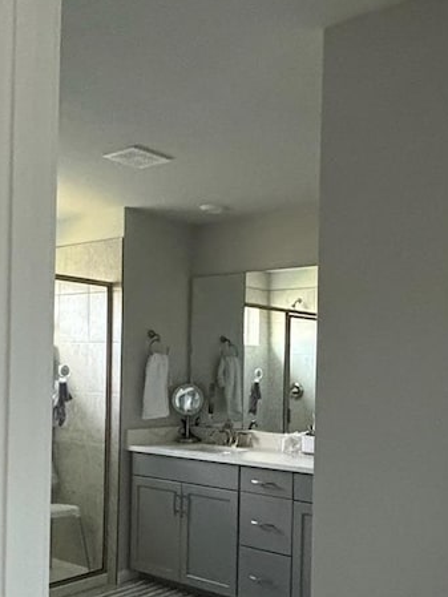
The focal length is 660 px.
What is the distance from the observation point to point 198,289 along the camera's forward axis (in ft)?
15.8

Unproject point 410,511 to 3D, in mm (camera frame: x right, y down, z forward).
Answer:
(501, 572, 1688)

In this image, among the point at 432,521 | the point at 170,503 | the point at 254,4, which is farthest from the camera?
the point at 170,503

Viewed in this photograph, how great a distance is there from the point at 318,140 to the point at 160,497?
2.40 m

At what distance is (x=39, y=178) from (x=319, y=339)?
107 cm

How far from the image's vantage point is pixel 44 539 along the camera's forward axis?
1040 mm

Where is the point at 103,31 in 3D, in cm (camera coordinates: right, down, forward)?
(-36, -79, 219)

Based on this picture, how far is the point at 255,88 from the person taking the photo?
8.18ft

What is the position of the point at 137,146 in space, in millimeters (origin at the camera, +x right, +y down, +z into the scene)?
(-382, -675, 3203)

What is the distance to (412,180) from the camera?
1809 millimetres

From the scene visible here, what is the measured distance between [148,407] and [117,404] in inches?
7.9

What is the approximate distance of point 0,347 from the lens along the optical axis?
102cm

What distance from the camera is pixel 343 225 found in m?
1.94

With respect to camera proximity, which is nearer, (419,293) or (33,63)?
(33,63)

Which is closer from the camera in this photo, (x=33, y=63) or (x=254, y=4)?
(x=33, y=63)

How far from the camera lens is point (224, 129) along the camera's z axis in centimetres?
291

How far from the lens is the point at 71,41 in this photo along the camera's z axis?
2270 millimetres

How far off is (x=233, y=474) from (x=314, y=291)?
3.90 ft

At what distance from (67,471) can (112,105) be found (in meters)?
2.77

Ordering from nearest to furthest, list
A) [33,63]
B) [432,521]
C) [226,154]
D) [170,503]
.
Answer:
1. [33,63]
2. [432,521]
3. [226,154]
4. [170,503]

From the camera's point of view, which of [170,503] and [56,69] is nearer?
[56,69]

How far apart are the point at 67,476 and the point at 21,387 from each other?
12.5 feet

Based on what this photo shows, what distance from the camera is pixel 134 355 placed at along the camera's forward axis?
14.6 ft
